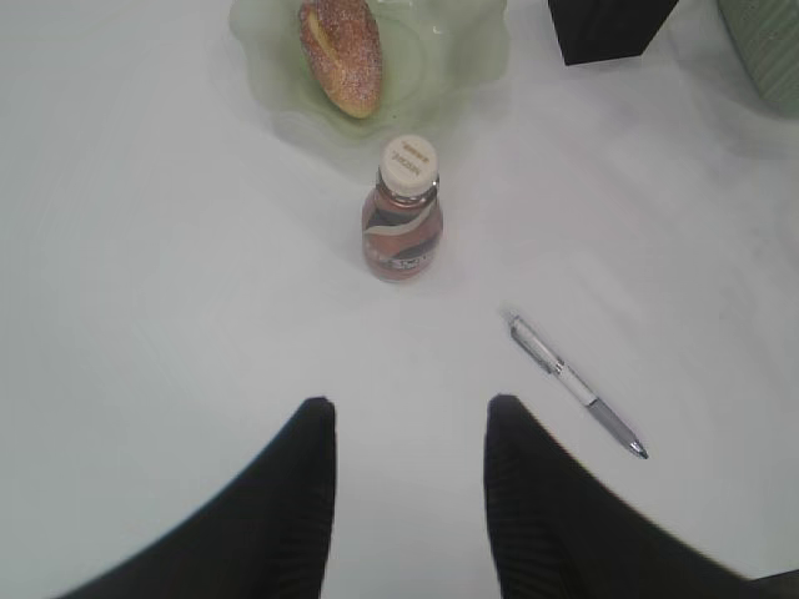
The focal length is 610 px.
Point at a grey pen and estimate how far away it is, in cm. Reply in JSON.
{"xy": [522, 333], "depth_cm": 47.4}
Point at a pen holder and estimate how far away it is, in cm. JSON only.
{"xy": [597, 30], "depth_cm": 50.5}
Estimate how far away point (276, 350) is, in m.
0.468
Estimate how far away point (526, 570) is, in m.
0.090
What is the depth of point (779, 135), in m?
0.535
